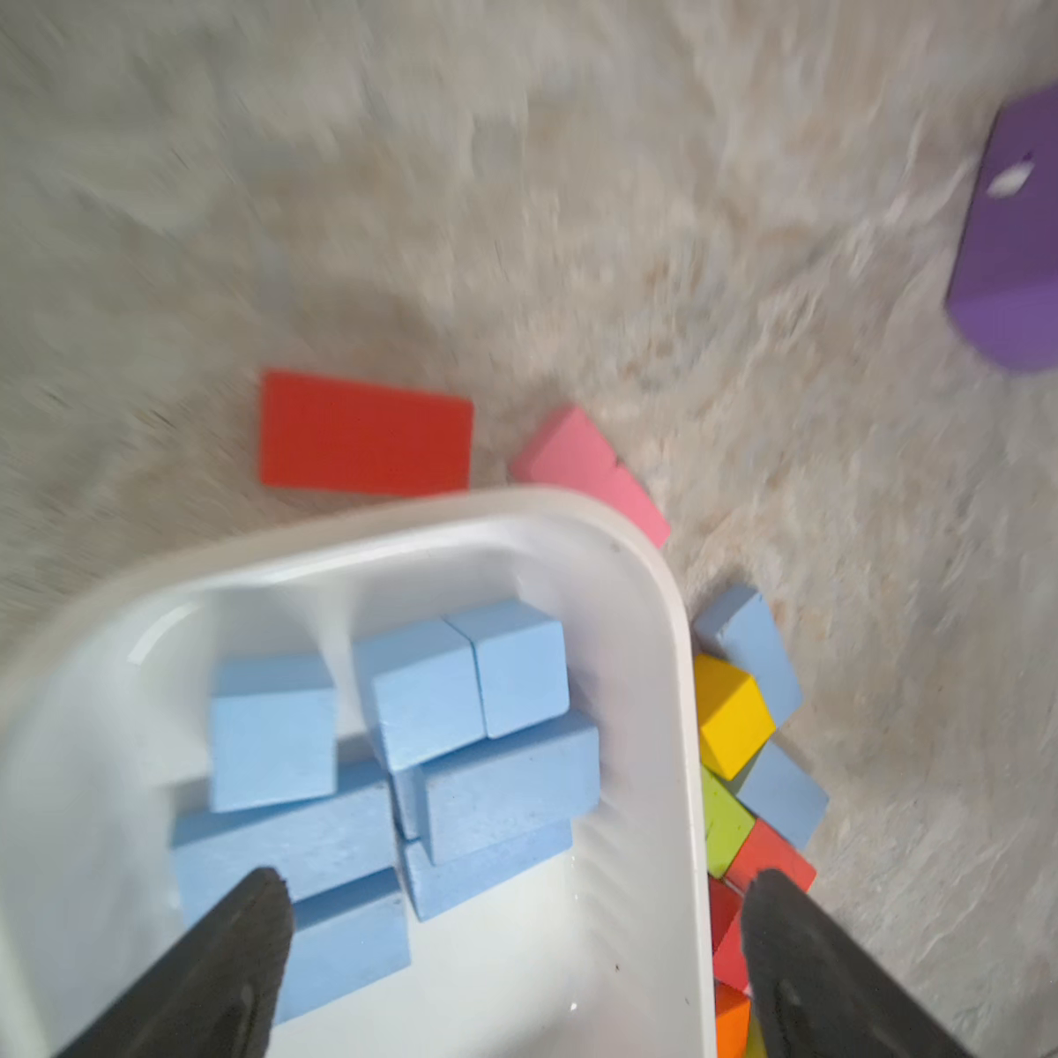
[request] If the yellow block seen at x=733, y=721 is nudged a bit to the right in the camera view, does the horizontal gap between it and the small blue block seen at x=416, y=674 shrink?
a. yes
b. no
[reply] b
[request] With x set to the small blue block seen at x=416, y=674's center column, would img[:, x:] contain the yellow block seen at x=733, y=721's center?
a. yes
b. no
[reply] a
